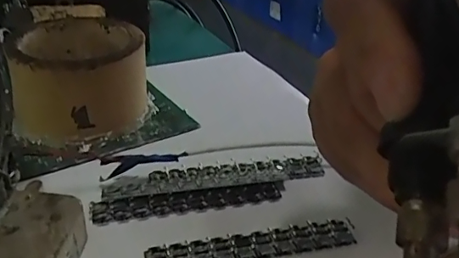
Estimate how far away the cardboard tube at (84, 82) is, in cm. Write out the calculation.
Opposite edges: (11, 83), (146, 83)
Physical span ~ 9.9 cm
Span in the image = 146 - 11 = 135 px
Focal length ~ 490 px
Depth = focal length * physical span / span in the image = 490 * 9.9 / 135 = 35.9 cm
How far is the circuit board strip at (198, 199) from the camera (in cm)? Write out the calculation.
Opposite edges: (90, 214), (283, 188)
Physical span ~ 11.1 cm
Span in the image = sqrt((283 - 90)**2 + (214 - 188)**2) = 195 px
Depth = focal length * physical span / span in the image = 490 * 11.1 / 195 = 27.9 cm
